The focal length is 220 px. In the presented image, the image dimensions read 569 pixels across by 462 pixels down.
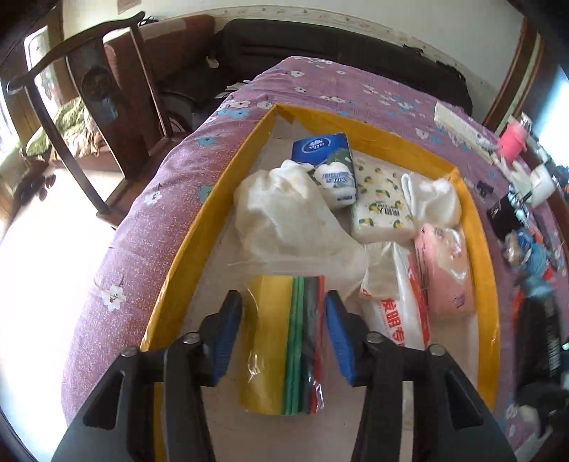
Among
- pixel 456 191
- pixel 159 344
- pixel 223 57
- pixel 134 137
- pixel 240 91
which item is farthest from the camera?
pixel 223 57

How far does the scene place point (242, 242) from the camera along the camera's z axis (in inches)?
5.54

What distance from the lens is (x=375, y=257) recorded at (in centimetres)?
13.7

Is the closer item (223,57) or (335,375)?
(335,375)

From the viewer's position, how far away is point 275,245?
137 mm

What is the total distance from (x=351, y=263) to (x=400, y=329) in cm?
5.3

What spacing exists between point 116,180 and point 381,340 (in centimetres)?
163.6

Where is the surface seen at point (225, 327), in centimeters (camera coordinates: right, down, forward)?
(-2.5, 3.9, 8.8)

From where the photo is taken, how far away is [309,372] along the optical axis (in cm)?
9.8

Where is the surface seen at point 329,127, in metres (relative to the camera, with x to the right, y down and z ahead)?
(0.050, -0.120, 0.209)

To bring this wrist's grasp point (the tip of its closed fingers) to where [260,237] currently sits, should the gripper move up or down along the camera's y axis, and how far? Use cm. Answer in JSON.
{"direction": "up", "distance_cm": 3.6}

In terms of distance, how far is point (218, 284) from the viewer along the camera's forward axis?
135 millimetres

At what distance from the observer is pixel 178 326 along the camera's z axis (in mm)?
110

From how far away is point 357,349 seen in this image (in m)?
0.072

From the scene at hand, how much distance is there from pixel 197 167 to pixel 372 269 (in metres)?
0.171

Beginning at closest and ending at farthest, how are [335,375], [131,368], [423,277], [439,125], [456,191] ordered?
1. [131,368]
2. [335,375]
3. [423,277]
4. [456,191]
5. [439,125]

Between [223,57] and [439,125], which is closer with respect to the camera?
[439,125]

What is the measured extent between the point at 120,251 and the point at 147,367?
0.382 ft

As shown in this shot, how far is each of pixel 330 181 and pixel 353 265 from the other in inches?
2.41

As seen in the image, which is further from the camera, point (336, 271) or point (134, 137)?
point (134, 137)

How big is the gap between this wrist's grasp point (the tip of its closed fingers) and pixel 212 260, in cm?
5.2

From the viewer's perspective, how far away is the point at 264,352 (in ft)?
0.335

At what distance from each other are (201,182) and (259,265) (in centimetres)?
9.7

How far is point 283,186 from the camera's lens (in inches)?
5.69

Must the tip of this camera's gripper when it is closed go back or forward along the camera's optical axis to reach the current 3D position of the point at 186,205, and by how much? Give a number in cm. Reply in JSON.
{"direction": "forward", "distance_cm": 3.3}

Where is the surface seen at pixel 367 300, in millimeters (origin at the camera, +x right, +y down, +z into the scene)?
(52, 38, 124)

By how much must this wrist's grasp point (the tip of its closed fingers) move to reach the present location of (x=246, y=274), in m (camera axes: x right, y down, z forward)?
(-0.023, -0.012, 0.008)
